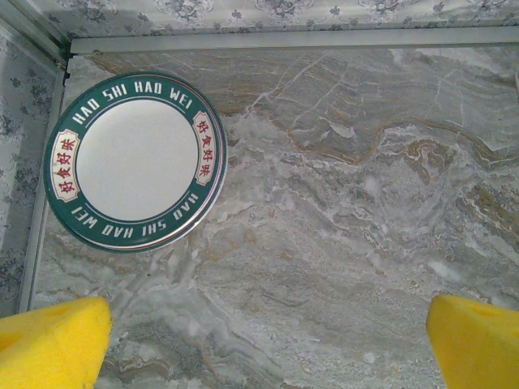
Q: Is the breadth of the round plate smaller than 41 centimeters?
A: yes
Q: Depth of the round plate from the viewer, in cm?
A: 33.7 centimeters
